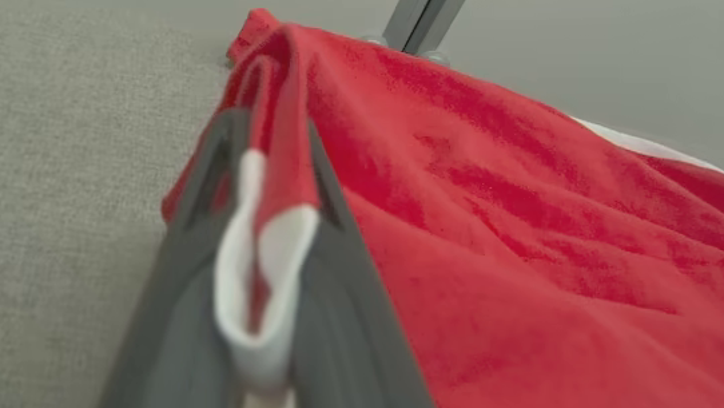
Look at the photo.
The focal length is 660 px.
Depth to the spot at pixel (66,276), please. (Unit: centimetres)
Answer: approx. 17.7 cm
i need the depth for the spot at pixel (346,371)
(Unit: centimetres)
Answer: approx. 6.7 cm
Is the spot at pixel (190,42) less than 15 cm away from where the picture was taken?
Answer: no
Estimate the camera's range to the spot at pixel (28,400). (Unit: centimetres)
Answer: approx. 15.2 cm
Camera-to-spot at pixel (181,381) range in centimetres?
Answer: approx. 6.4 cm
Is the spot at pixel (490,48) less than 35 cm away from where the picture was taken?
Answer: no
